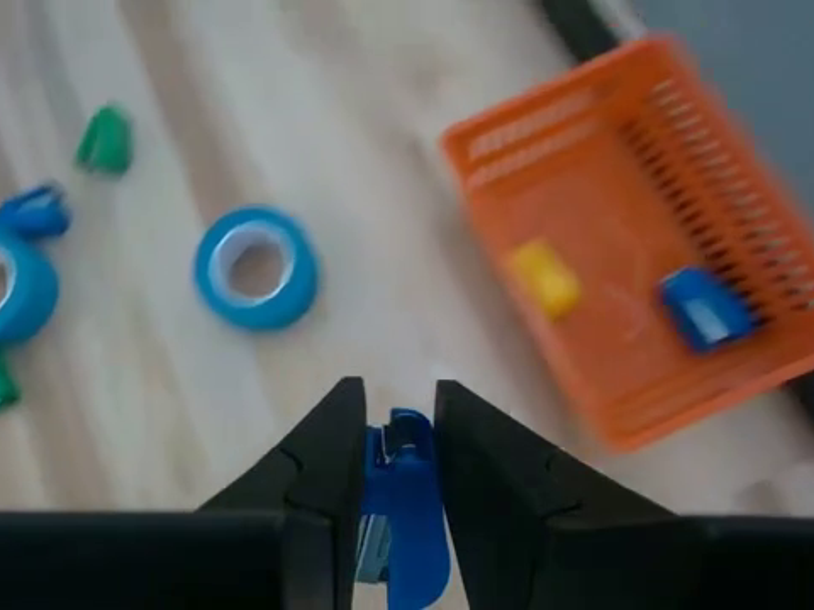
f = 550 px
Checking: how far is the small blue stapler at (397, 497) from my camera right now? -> 9.6 cm.
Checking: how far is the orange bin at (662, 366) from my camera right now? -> 26.0 cm.
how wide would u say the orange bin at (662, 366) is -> 11.5 cm.
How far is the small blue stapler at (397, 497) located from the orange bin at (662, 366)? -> 21.6 cm.
